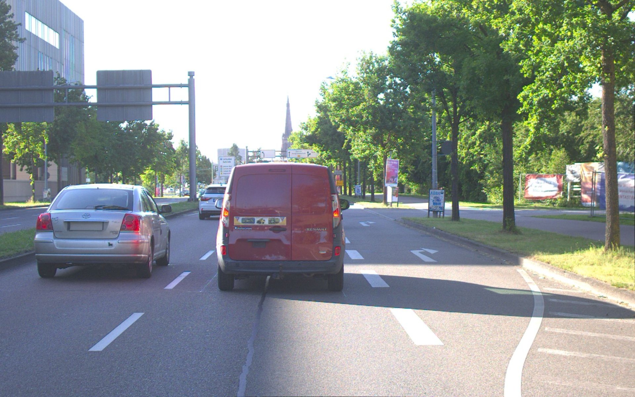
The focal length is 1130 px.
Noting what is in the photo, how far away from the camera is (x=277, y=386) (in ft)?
27.7

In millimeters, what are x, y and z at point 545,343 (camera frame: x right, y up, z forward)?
(2177, -1399, 10736)

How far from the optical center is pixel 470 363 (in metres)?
9.49

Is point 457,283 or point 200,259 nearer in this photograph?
point 457,283

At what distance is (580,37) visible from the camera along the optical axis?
21603mm

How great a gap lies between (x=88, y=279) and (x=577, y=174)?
174 ft

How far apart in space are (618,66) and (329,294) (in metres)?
8.00

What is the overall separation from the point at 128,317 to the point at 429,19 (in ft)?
63.8

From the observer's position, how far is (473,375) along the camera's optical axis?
8.91 meters

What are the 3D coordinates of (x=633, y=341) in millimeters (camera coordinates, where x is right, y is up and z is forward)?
(3077, -1408, 10950)

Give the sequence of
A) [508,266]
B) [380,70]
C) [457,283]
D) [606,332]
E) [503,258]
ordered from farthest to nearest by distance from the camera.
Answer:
[380,70] > [503,258] > [508,266] > [457,283] > [606,332]

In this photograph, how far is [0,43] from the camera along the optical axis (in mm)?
72138

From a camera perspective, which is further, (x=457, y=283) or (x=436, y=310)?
(x=457, y=283)

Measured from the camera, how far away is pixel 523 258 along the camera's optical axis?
21.7 m

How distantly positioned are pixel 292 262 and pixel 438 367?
5510 mm

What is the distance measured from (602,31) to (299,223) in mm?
7394

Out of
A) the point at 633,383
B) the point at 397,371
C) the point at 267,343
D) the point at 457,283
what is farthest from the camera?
the point at 457,283

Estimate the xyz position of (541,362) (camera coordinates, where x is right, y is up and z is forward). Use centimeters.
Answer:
(194, -143, 972)

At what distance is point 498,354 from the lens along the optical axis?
1012 centimetres

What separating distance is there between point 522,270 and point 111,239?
744 centimetres

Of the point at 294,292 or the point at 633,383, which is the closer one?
the point at 633,383

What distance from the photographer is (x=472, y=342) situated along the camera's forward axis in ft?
35.1

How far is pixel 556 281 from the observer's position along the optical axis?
17567 mm
